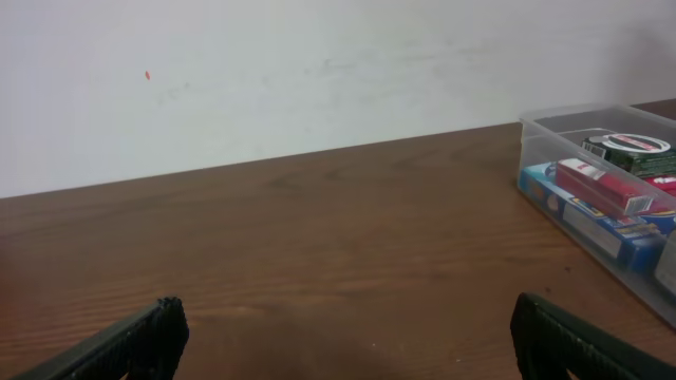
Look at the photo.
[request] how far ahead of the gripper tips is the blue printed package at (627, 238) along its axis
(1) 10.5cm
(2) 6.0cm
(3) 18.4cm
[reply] 3
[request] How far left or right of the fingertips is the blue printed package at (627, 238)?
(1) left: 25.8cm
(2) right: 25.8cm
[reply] 2
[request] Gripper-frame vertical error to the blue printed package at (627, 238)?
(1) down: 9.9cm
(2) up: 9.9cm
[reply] 1
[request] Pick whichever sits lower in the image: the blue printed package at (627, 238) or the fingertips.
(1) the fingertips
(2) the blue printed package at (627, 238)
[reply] 1
